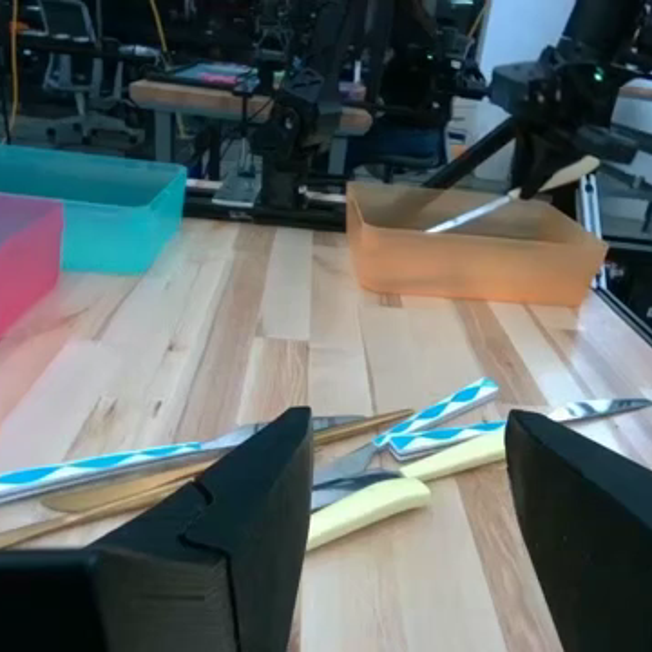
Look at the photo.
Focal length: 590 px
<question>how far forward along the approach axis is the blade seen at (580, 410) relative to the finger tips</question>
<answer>Moving straight along its axis, the tool tip reaches the level of the blade seen at (580, 410) after 0.28 m.</answer>
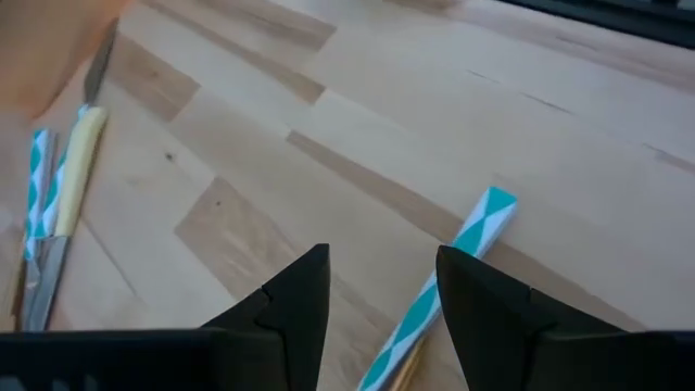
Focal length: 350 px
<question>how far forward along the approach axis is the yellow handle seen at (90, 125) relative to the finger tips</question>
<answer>Moving straight along its axis, the tool tip reaches the level of the yellow handle seen at (90, 125) after 0.18 m.</answer>
